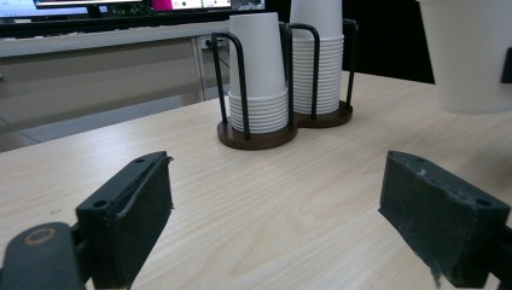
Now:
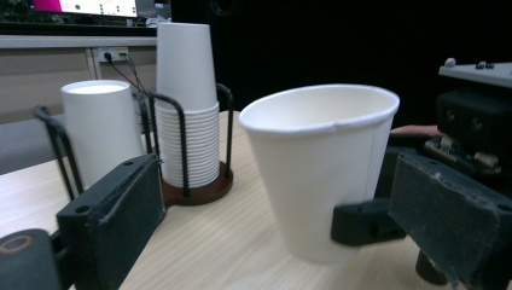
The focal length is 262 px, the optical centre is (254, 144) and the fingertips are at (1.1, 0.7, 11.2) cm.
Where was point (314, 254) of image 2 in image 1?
[478, 105]
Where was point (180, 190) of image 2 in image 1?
[308, 115]
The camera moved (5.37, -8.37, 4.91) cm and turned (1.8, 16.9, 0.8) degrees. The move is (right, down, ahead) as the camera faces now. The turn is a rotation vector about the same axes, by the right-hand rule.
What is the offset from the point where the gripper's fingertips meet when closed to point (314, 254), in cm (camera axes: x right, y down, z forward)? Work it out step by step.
Match in image 1: (478, 105)
Lens distortion: small
Corrected for the turn = (478, 105) rotated by (-1.8, -16.9, -0.8) degrees = (368, 117)
Disparity in y = 117 - 254 = -137 px
Pixels from centre = 117 - 144 = -27 px
Depth = (focal length · move down - pixels from centre · move ahead) / disparity = (262 · (-8.37) - (-27) · 4.91) / (-137) = (-2192.94 - (-132.57)) / (-137) = -2060.37 / (-137) = 15.0 cm
Right of the camera = (x - centre x) · depth / focal length = (314 - 254) · 15.0 / 262 = 3.4 cm
Down from the camera = (y - centre y) · depth / focal length = (254 - 144) · 15.0 / 262 = 6.3 cm
Offset = (right, down, depth) - fingertips = (3.4, 6.3, 15.0) - (1.1, 0.7, 11.2) = (2.3, 5.6, 3.8) cm
Between the fingers? no
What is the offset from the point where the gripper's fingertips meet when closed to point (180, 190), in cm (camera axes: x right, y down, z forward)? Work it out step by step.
Match in image 1: (308, 115)
Lens distortion: small
Corrected for the turn = (308, 115) rotated by (-1.8, -16.9, -0.8) degrees = (230, 124)
Disparity in y = 124 - 190 = -66 px
Pixels from centre = 124 - 144 = -20 px
Depth = (focal length · move down - pixels from centre · move ahead) / disparity = (262 · (-8.37) - (-20) · 4.91) / (-66) = (-2192.94 - (-98.2)) / (-66) = -2094.74 / (-66) = 31.7 cm
Right of the camera = (x - centre x) · depth / focal length = (180 - 254) · 31.7 / 262 = -9.0 cm
Down from the camera = (y - centre y) · depth / focal length = (190 - 144) · 31.7 / 262 = 5.6 cm
Offset = (right, down, depth) - fingertips = (-9.0, 5.6, 31.7) - (1.1, 0.7, 11.2) = (-10.1, 4.9, 20.5) cm
Between the fingers? no
